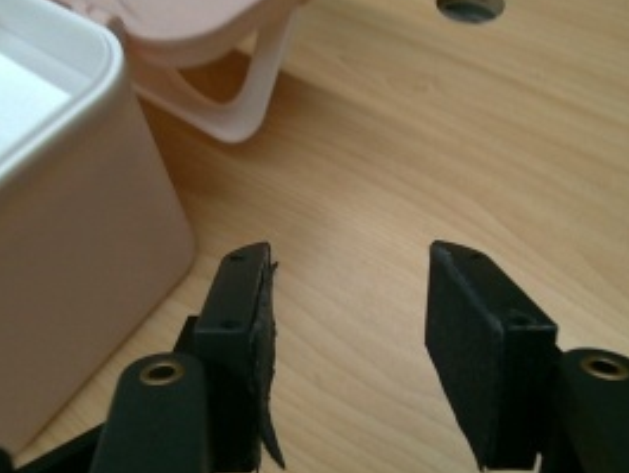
Find out if the surface at (x=67, y=407) is farther than 50 cm from the camera
(yes/no)
No.
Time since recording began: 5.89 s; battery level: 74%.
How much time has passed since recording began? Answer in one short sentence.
5.89 s have passed since recording began.
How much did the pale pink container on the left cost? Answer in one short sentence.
The photo can't show what the container cost.
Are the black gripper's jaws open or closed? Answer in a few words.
They are open.
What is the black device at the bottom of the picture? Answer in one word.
Gripper
